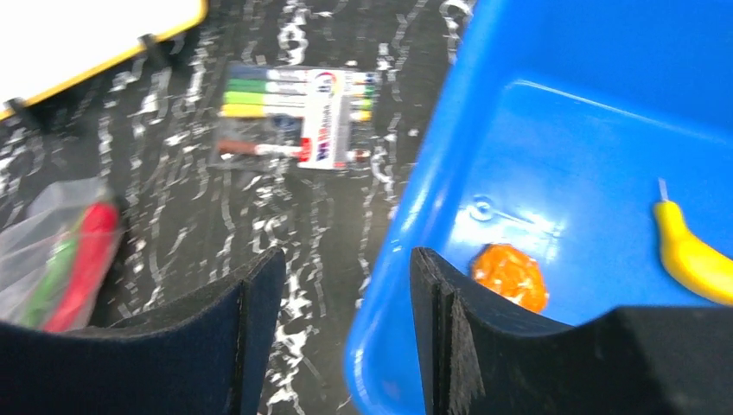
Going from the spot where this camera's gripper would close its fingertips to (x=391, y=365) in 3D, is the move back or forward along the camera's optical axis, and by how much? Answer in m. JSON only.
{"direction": "forward", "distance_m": 0.088}

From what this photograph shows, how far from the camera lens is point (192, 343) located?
6.9 centimetres

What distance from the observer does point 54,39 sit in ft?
1.12

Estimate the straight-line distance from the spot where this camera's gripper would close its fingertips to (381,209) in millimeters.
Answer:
191

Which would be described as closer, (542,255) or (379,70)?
(542,255)

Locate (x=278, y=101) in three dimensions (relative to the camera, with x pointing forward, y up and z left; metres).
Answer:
(0.349, 0.102, 0.082)

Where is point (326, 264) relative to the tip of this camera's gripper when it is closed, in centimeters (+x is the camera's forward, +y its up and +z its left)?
(19.1, -3.1, 2.9)

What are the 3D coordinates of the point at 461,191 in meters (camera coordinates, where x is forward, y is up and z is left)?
(0.326, 0.017, -0.082)

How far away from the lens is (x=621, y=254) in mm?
306

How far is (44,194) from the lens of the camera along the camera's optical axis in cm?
37.9

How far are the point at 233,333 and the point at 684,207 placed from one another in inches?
14.31

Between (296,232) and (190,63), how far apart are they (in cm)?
20.5

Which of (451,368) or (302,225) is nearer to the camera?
(451,368)

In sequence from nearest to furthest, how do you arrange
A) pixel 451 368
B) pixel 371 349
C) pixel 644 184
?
pixel 451 368 < pixel 371 349 < pixel 644 184

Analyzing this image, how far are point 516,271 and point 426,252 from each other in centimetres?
19.1

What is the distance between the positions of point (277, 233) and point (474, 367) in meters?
0.30

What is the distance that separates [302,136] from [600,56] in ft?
0.81

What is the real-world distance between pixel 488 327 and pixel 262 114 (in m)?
0.33

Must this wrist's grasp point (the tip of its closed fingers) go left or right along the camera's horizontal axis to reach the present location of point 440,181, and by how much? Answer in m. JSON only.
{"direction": "right", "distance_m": 0.051}

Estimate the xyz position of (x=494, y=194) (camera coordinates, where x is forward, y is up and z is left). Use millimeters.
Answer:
(324, 15, -111)

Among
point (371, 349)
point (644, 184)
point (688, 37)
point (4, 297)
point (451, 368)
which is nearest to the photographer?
point (451, 368)

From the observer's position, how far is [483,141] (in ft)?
1.08

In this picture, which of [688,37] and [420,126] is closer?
[688,37]

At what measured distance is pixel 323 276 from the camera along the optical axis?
340 mm

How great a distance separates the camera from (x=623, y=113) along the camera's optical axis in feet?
1.03

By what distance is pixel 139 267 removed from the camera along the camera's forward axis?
0.36m

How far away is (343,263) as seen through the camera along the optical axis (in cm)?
33.8
